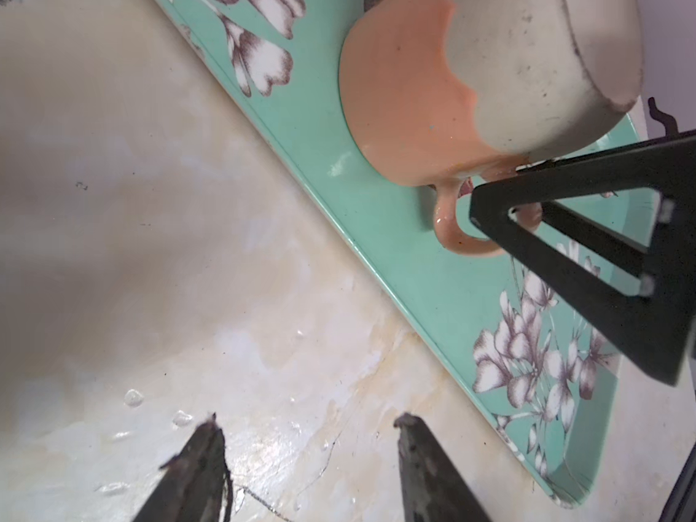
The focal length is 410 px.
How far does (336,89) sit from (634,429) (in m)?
0.394

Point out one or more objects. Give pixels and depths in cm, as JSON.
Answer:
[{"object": "orange-and-cream mug", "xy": [476, 46], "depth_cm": 14.3}, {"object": "green floral tray", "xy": [381, 231], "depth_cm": 20.5}]

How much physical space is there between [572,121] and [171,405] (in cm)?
16.9

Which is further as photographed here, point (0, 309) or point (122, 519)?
point (122, 519)

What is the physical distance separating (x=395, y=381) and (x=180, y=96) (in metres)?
0.159

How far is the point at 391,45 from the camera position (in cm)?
16.6

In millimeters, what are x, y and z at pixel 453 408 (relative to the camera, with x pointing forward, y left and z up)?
(244, -56, -74)

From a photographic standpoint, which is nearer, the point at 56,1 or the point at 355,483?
the point at 56,1

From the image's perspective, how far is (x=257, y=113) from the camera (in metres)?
0.160

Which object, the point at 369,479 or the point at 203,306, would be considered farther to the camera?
the point at 369,479

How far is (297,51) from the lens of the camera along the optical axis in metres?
0.174

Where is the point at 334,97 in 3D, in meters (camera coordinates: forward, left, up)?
(0.187, 0.007, 0.073)

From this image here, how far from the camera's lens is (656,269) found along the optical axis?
0.427 ft

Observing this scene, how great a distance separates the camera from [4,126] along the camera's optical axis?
0.363ft

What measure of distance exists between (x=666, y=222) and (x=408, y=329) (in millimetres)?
121

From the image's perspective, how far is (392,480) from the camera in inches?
8.41

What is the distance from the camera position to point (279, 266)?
173 mm

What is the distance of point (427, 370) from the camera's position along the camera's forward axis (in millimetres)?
232
